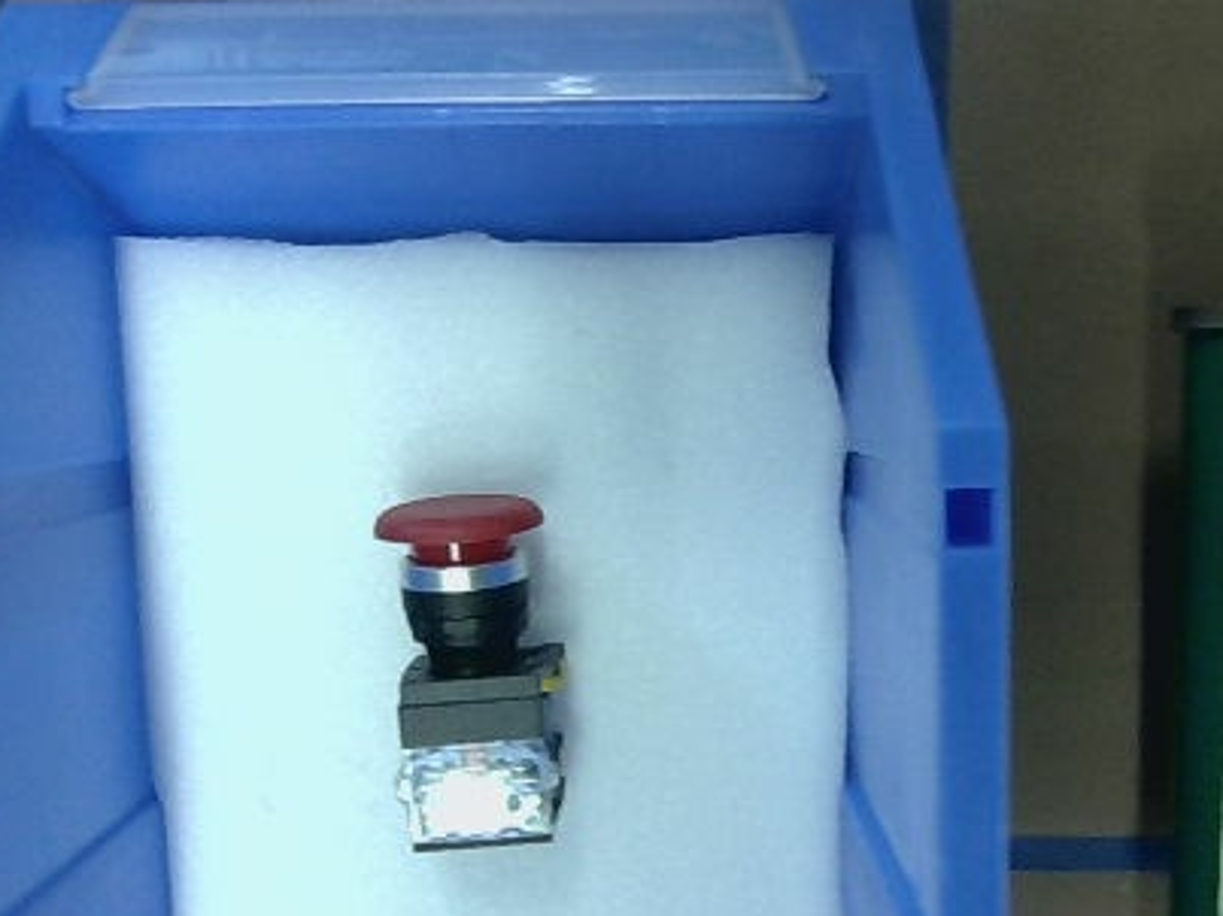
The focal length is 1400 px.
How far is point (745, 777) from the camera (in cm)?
34.5
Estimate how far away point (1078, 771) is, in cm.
36.5
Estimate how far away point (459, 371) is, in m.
0.33
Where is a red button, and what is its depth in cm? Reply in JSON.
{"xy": [456, 532], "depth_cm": 31.2}
